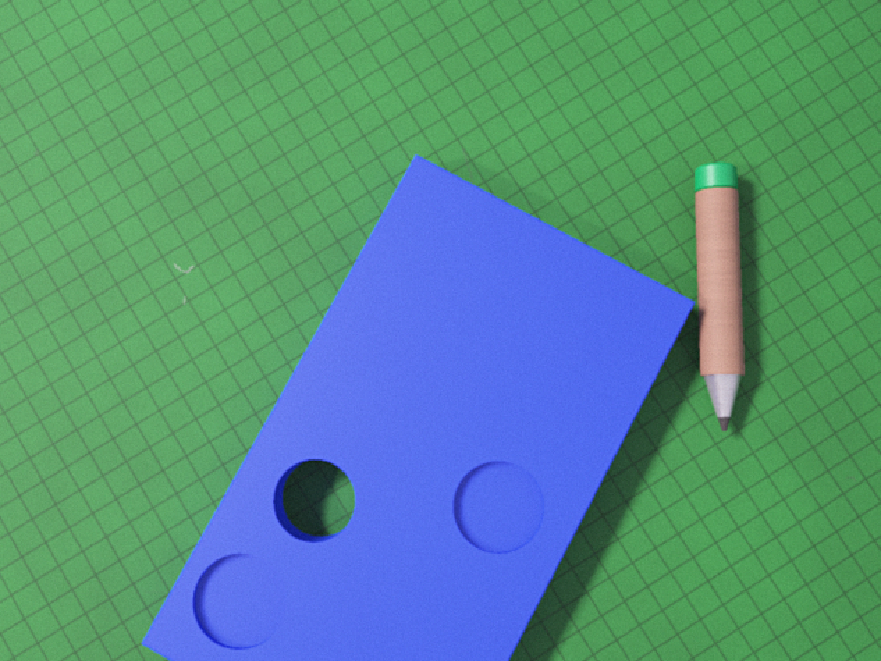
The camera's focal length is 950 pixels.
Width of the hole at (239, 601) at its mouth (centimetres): 3.1
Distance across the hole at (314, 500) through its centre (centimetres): 2.8
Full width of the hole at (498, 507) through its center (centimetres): 3.0
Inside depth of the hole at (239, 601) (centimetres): 0.3
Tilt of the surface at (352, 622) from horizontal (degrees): 0
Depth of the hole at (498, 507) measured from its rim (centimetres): 0.4
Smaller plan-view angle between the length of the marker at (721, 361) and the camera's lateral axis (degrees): 90
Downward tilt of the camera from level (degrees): 83
